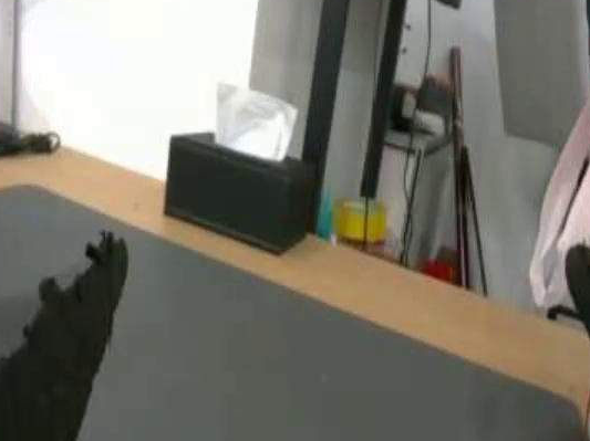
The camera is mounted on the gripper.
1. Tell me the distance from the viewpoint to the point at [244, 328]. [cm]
57.4
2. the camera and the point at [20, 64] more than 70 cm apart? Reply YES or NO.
YES
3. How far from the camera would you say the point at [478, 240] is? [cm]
308.1
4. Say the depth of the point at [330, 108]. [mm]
1059
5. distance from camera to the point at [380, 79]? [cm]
156.6
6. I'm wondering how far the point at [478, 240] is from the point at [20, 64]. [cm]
254.0
